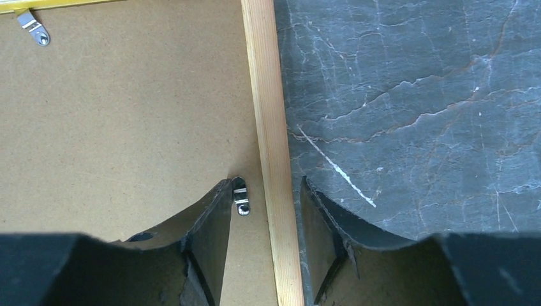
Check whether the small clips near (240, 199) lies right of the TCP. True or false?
False
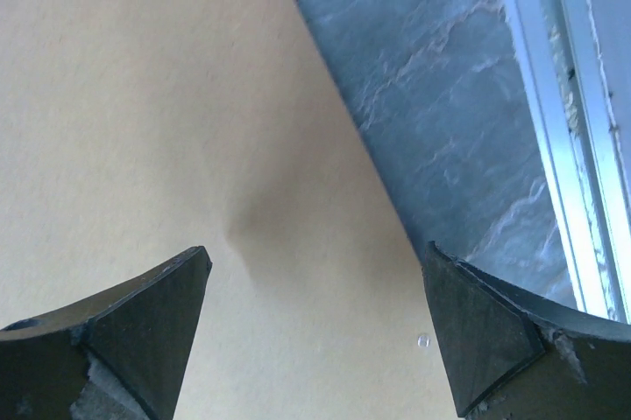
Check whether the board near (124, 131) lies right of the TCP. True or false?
False
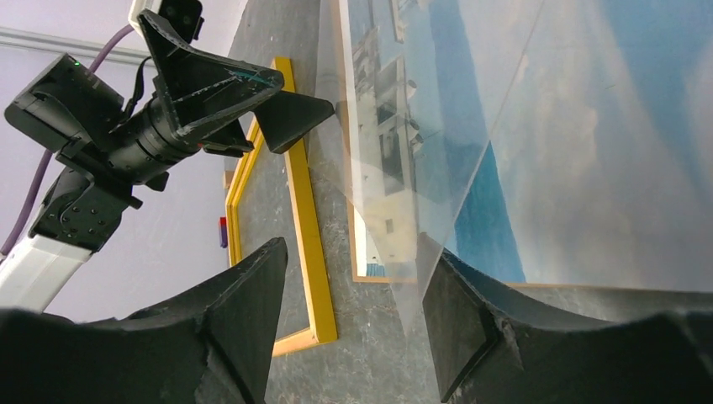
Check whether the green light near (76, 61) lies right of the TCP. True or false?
False
